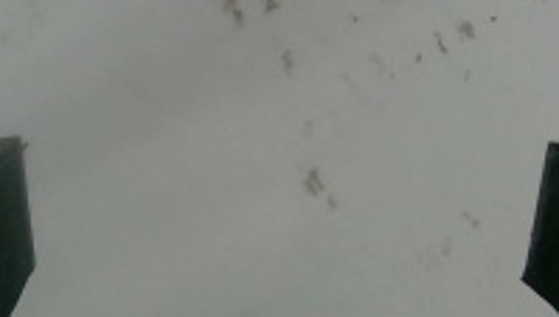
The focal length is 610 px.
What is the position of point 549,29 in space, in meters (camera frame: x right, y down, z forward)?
(0.093, -0.045, 0.220)

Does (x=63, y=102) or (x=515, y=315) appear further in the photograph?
(x=515, y=315)

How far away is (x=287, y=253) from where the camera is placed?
225mm

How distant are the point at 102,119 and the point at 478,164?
0.441 ft

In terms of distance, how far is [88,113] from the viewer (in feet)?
0.678

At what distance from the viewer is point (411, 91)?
0.218 meters

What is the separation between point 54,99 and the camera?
204mm

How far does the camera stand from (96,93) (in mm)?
206

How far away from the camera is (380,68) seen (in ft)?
0.706

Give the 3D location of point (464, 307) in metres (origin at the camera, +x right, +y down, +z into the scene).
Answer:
(0.068, 0.055, 0.236)

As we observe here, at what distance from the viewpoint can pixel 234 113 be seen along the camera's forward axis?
0.212 meters

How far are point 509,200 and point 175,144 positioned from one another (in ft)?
0.400

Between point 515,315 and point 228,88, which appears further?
point 515,315

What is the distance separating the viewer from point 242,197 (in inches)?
8.61

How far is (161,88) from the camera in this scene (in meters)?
0.208

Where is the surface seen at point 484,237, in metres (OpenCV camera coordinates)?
(0.074, 0.028, 0.232)

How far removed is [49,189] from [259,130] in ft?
0.254

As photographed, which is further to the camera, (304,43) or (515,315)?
(515,315)

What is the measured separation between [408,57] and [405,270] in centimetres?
7.8

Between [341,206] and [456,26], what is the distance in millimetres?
74
